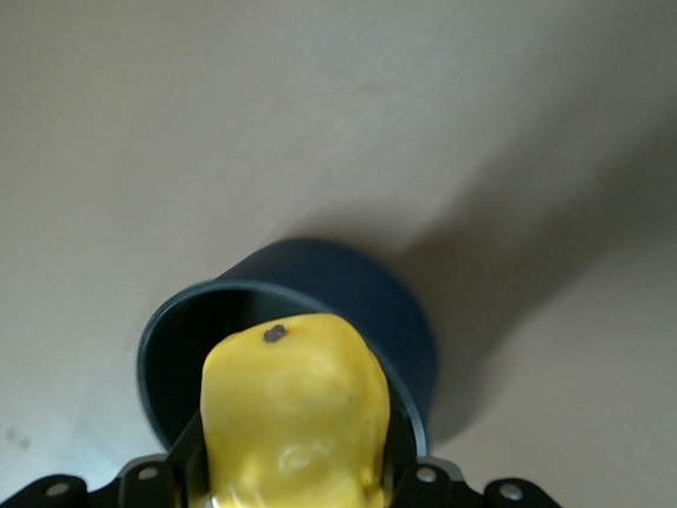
lens-to-pot located at <342, 287> distance (cm) = 23.7
measured depth of the potato located at <295, 429> (cm) = 12.3
nearer the camera, the spot at <385, 135> or the spot at <335, 496> = spot at <335, 496>
the spot at <606, 139> depth (from camera) (cm) = 22.0
the spot at <19, 335> vs the spot at <378, 129> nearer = spot at <378, 129>
camera range to the spot at <52, 236> (cm) = 38.3
measured depth of the spot at <597, 361> (cm) = 25.7
